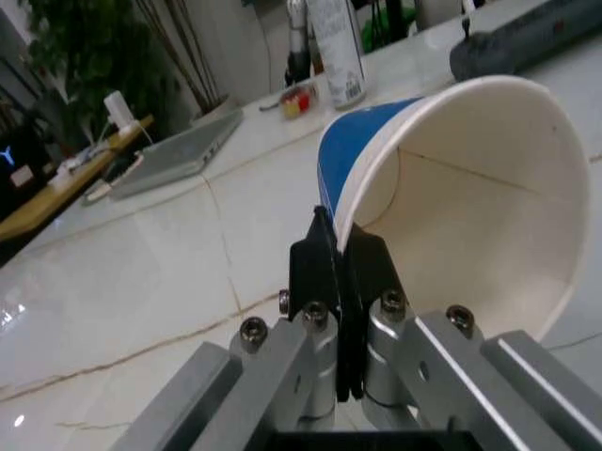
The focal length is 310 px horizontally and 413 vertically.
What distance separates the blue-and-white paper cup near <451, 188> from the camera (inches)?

About 6.4 inches

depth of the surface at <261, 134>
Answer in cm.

About 58.8 centimeters

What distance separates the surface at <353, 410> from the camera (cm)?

About 17.1 centimeters

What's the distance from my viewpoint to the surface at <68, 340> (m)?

About 0.393 meters

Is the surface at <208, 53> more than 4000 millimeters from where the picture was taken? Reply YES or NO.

NO

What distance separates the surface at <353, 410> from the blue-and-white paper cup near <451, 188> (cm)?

About 10.6 centimeters

